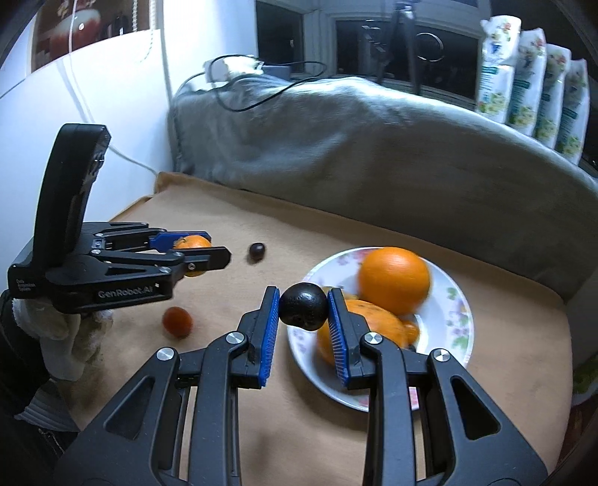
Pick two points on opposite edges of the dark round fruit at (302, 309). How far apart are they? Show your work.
Physical span ≈ 2.4 cm
Edge pixels: (298, 327), (310, 283)
Apparent span = √((310 - 298)² + (327 - 283)²) = 46 px
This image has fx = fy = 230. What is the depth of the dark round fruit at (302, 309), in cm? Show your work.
Depth = focal length · physical span / apparent span = 230 · 2.4 / 46 = 12.0 cm
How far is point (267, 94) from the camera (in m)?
0.28
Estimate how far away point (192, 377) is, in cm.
6.3
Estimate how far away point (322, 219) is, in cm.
32.7
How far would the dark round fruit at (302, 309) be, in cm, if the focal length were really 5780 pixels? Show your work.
Depth = focal length · physical span / apparent span = 5780 · 2.4 / 46 = 301.6 cm
